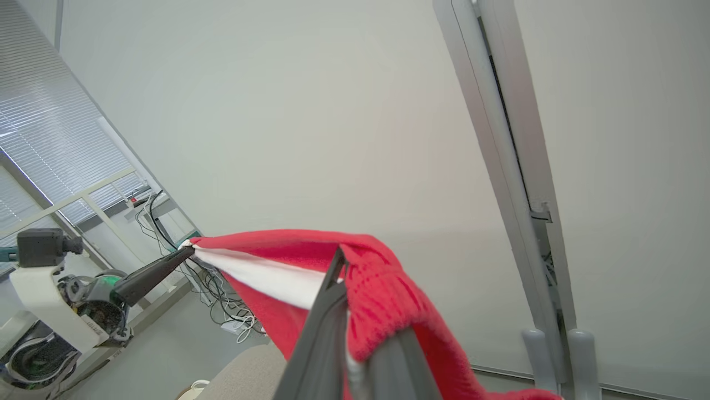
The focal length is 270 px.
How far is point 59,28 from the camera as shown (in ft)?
1.916
